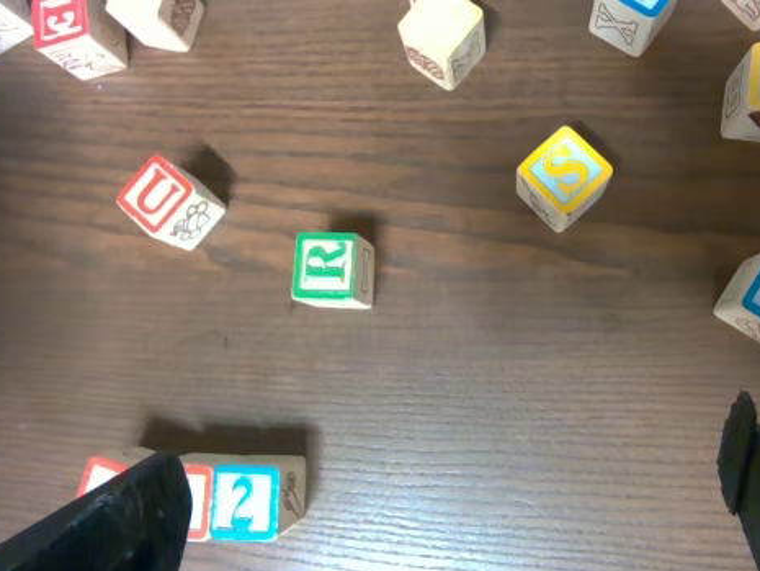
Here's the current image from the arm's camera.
### Is the yellow block near (564, 169) outside the sphere of radius 390 mm centered on the gripper fingertips?
A. Yes
B. No
B

### Going by the photo, to move the yellow block near (564, 169) to where the cube near (335, 259) is, would you go right or left?
A. left
B. right
A

### Which vertical direction in the image is the yellow block near (564, 169) from the cube near (335, 259)? Pick up or down.
A. up
B. down
A

